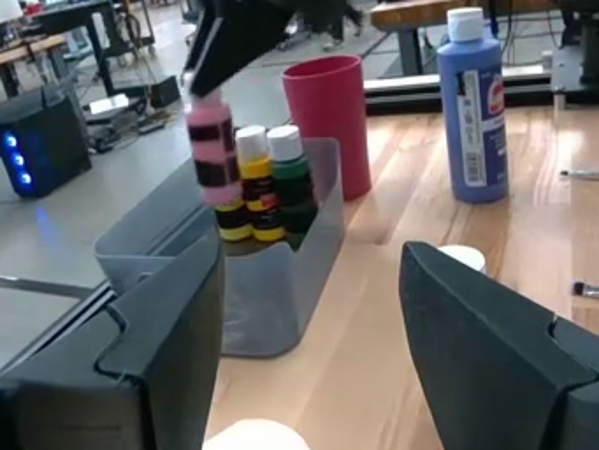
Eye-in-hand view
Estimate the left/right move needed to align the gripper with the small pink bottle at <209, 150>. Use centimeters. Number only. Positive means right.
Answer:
-5.0
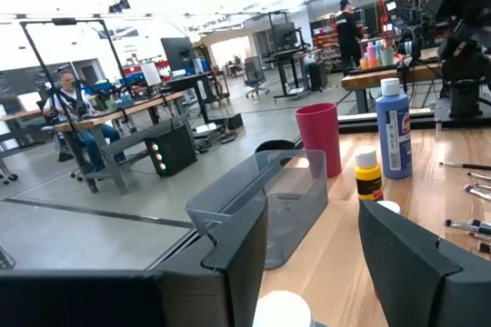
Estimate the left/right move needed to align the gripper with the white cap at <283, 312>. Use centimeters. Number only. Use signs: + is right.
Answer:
-1.3
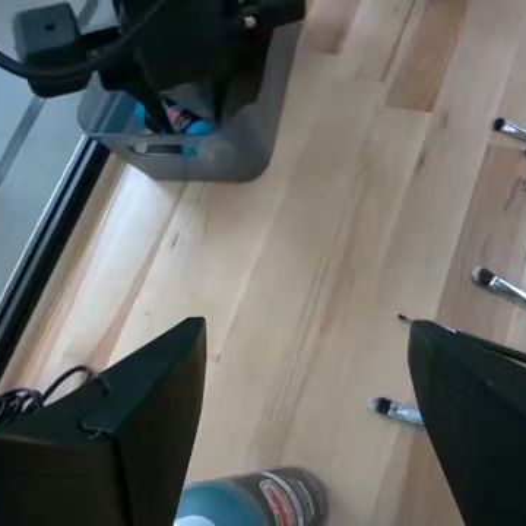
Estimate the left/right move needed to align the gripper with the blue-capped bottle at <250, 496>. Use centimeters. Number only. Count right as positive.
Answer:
-1.6
